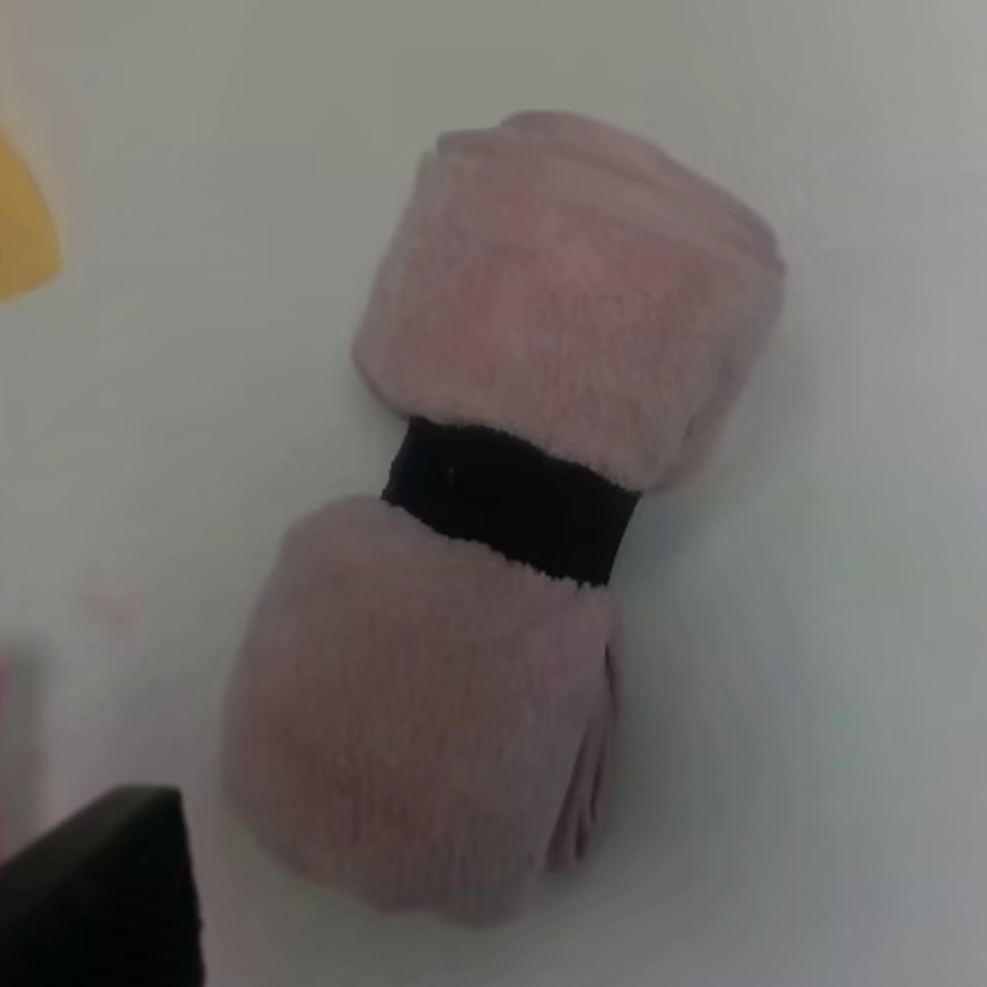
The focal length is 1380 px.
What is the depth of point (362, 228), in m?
0.385
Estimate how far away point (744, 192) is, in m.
0.358
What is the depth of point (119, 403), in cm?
39.9
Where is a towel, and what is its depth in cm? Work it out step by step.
Position in the image: (512, 515)
Edge pixels: (365, 900), (629, 134)
Size in pixels = √((629 - 365)² + (900 - 134)²) = 810 px
Physical size ≈ 17.2 cm
Distance = focal length × physical size / size in pixels = 1380 × 17.2 / 810 = 29.3 cm
